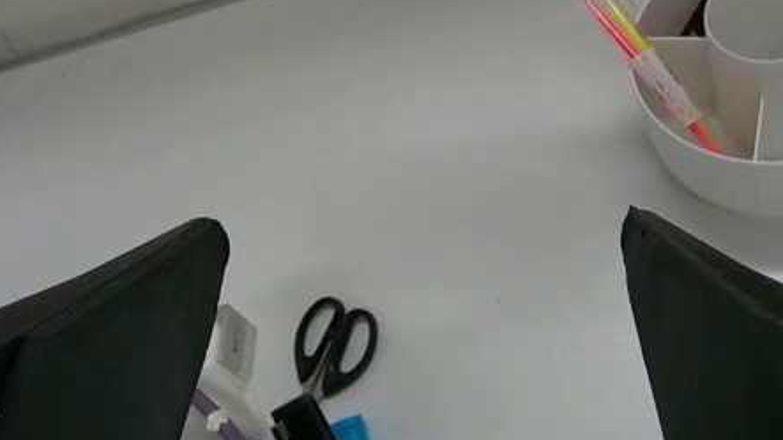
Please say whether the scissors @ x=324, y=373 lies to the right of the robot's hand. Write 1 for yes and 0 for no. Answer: 0
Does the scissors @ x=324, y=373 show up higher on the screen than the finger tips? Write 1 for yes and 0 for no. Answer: 0
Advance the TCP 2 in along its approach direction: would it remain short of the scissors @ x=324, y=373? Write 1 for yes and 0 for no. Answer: 1
